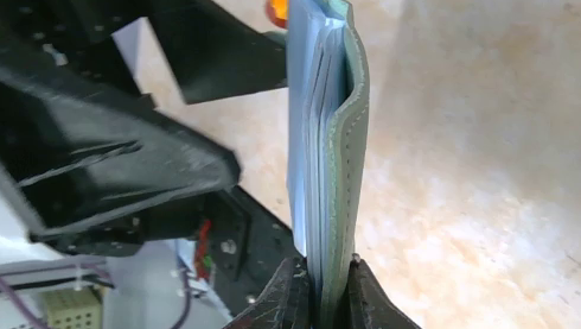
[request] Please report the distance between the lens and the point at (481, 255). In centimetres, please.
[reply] 26.5 centimetres.
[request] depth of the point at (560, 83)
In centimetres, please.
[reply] 22.8 centimetres.
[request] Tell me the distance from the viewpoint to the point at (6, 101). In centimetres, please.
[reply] 19.6 centimetres.
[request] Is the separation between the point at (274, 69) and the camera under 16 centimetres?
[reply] No.
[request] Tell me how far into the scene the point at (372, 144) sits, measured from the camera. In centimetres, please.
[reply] 33.5 centimetres.
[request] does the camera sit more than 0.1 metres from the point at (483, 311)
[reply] Yes.
